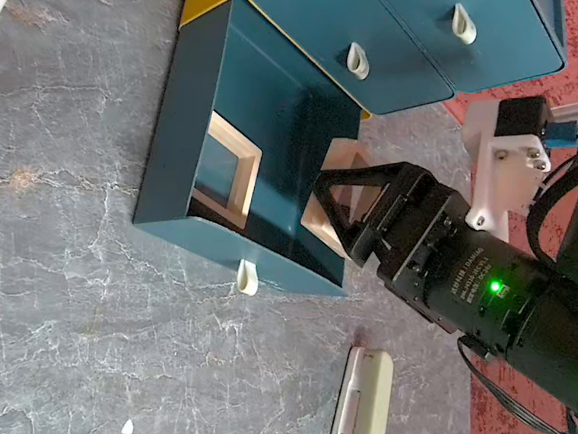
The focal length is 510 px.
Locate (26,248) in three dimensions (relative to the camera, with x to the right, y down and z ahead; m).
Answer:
(-0.159, 0.018, 0.289)

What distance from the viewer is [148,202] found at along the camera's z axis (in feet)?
1.139

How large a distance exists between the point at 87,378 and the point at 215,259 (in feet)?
0.429

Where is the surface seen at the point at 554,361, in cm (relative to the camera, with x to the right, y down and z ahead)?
(12.6, 6.5, 28.4)

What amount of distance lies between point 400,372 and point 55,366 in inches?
17.84

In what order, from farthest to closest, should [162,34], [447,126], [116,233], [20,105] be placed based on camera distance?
[447,126], [162,34], [116,233], [20,105]

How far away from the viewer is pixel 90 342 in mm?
320

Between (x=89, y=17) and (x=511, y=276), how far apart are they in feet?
1.004

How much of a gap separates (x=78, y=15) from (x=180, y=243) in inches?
6.63

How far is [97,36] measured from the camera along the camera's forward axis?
1.122ft

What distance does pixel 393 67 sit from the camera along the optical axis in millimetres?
416

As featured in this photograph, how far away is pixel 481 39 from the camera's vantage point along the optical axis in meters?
0.374

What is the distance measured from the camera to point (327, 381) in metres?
0.533

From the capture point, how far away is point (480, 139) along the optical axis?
1.182ft

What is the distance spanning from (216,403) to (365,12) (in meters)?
0.294

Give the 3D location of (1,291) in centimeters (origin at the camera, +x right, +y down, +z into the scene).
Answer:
(-16.7, 4.0, 27.4)

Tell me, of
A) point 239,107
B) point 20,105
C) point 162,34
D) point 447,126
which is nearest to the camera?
point 20,105

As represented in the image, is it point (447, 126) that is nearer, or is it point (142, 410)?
point (142, 410)

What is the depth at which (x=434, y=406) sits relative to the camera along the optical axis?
721 mm

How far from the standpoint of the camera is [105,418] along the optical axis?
32.5 cm

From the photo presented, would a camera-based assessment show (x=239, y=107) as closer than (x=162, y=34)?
No

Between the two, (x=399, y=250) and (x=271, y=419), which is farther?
(x=271, y=419)

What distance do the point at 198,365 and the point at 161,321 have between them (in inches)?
1.93
